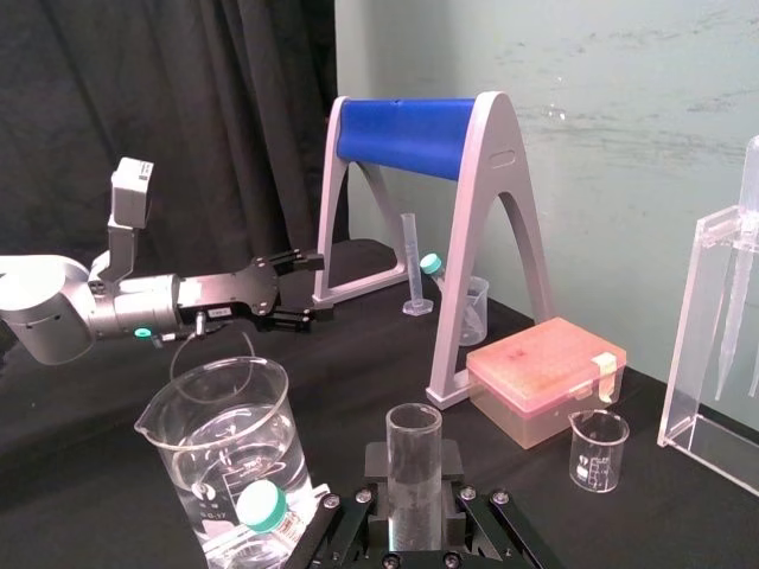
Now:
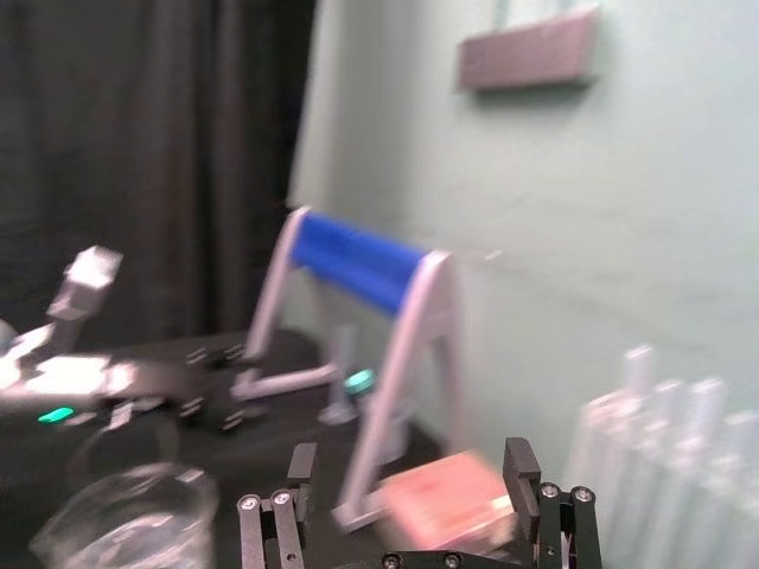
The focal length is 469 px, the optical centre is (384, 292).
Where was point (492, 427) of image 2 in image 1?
[585, 307]
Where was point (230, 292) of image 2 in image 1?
[293, 215]
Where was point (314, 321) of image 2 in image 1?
[384, 237]
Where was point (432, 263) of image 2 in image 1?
[486, 102]
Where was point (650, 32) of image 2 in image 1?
out of view
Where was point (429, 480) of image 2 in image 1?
[518, 349]
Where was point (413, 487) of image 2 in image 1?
[501, 357]
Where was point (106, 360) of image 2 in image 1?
[170, 276]
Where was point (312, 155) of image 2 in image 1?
[351, 62]
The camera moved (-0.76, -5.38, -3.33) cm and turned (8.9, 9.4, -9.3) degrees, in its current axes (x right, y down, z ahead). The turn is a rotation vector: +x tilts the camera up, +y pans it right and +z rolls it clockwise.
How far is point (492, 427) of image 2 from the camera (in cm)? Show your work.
Same point in image 1: (585, 307)
Lens distortion: small
Corrected for the turn = (585, 307) rotated by (-8.9, -9.4, 9.3) degrees = (492, 403)
Shift in y = 403 - 427 = -24 px
Pixels from centre = 403 - 292 = 111 px
Depth = (focal length · move down - pixels from centre · move ahead) / shift = (469 · (-5.38) - 111 · (-3.33)) / (-24) = (-2523.22 - (-369.63)) / (-24) = -2153.59 / (-24) = 89.7 cm
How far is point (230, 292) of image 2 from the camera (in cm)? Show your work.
Same point in image 1: (293, 215)
Lens distortion: small
Corrected for the turn = (293, 215) rotated by (-8.9, -9.4, 9.3) degrees = (221, 266)
Shift in y = 266 - 292 = -26 px
Pixels from centre = 266 - 292 = -26 px
Depth = (focal length · move down - pixels from centre · move ahead) / shift = (469 · (-5.38) - (-26) · (-3.33)) / (-26) = (-2523.22 - 86.58) / (-26) = -2609.8 / (-26) = 100.4 cm
